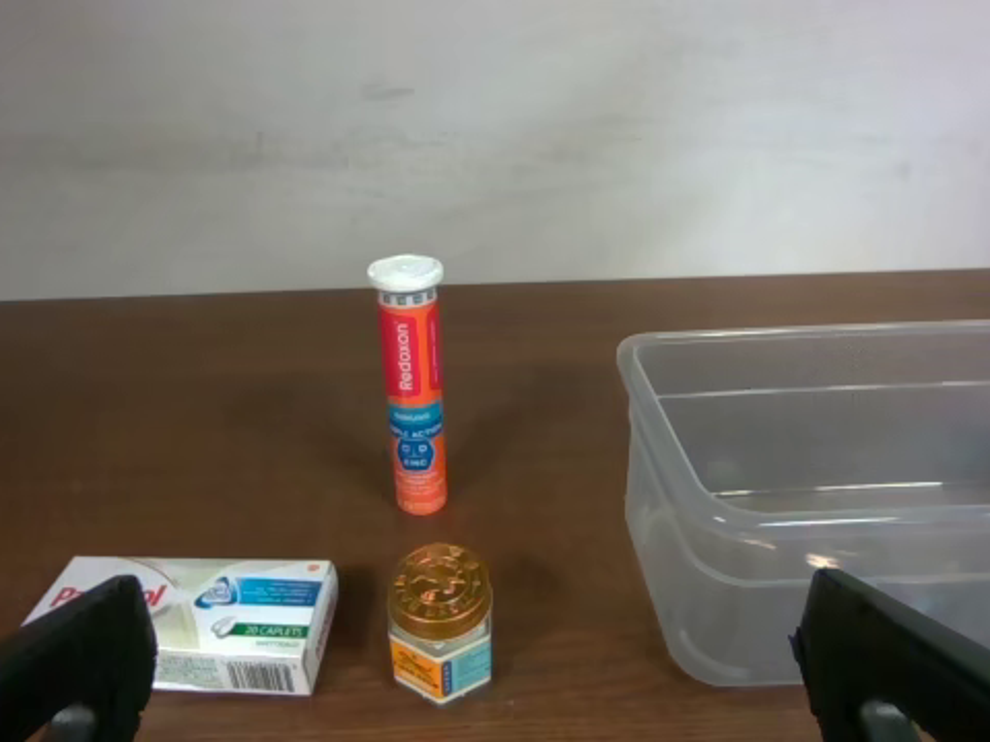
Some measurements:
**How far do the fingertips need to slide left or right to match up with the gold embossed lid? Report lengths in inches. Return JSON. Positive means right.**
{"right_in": -0.6}

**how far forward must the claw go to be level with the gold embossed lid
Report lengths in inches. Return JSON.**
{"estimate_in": 4.5}

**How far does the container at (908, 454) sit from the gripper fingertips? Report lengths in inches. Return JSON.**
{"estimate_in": 13.6}

